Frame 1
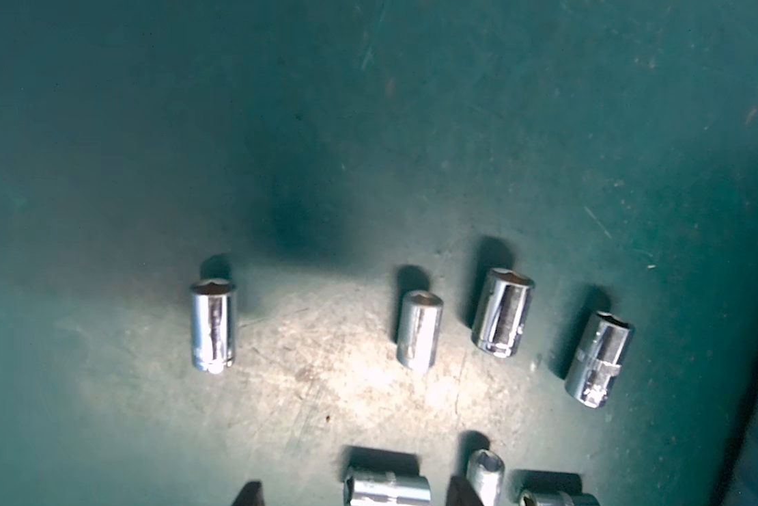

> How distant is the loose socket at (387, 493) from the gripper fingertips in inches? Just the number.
2.3
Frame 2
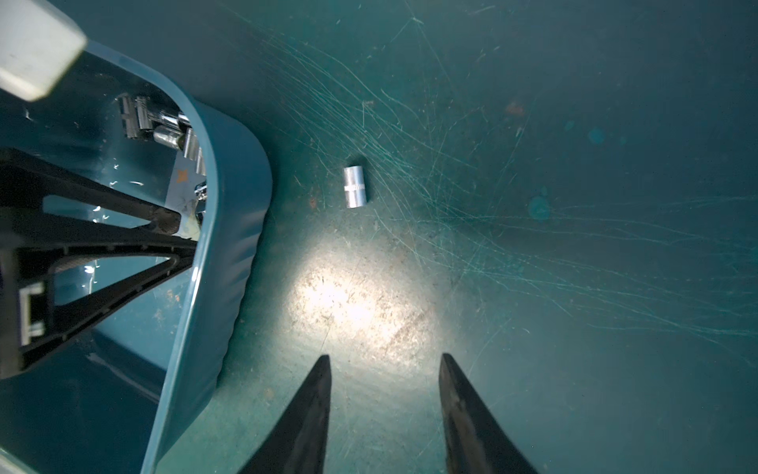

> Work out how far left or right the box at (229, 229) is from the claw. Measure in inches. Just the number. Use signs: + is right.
-3.0
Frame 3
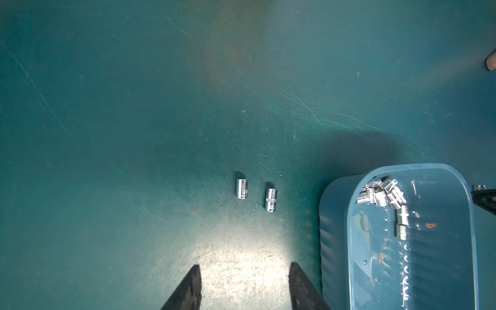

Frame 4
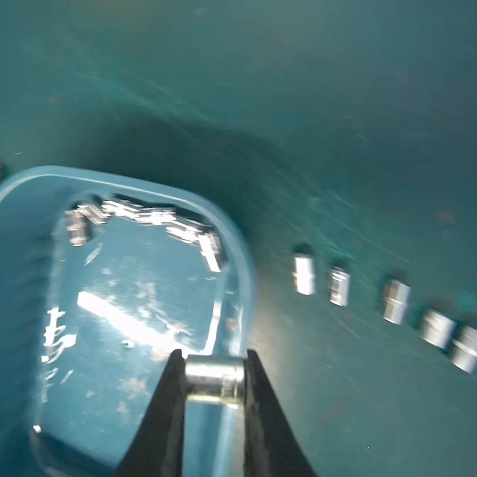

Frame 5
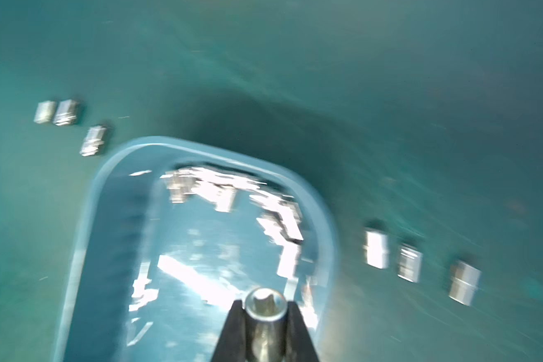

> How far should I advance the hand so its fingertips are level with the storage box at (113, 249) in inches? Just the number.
4.4
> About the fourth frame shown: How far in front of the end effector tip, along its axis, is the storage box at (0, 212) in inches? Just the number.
3.5
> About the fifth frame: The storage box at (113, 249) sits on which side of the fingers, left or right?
left
